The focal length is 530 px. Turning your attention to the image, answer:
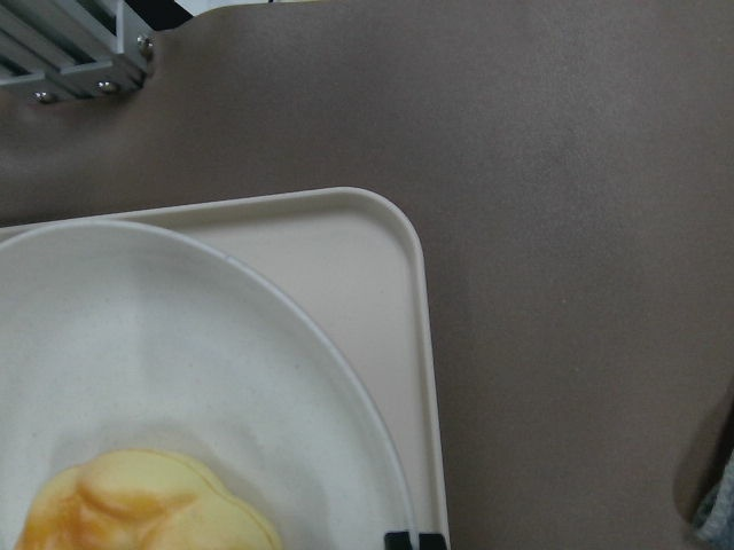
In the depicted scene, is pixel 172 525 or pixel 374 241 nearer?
pixel 172 525

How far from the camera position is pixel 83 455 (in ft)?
0.66

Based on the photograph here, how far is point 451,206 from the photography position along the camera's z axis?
233 millimetres

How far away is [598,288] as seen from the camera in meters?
0.22

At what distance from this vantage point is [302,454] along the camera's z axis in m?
0.18

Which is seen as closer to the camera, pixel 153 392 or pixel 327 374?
pixel 327 374

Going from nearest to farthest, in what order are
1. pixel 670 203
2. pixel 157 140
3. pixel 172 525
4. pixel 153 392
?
pixel 172 525 → pixel 153 392 → pixel 670 203 → pixel 157 140

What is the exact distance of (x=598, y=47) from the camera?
9.14 inches

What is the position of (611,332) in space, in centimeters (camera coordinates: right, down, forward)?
(9.9, 2.4, 21.6)

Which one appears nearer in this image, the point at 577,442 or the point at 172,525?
the point at 172,525

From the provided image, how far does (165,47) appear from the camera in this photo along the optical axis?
0.27 m

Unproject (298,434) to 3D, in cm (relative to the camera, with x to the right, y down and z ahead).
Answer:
(-2.4, 5.5, 18.1)

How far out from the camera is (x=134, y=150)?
0.857ft

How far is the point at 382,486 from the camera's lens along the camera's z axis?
0.548 feet

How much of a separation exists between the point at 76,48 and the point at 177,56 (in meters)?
0.05

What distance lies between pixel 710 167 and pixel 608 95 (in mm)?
51

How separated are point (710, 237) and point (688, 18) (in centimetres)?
9.6

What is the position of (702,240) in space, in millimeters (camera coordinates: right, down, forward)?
(136, -14, 215)

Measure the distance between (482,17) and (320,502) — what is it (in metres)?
0.22

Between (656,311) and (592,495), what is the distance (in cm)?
7.8

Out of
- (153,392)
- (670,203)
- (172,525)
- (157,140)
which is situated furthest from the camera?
(157,140)

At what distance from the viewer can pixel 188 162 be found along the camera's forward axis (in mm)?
256

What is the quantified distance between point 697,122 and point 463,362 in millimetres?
141
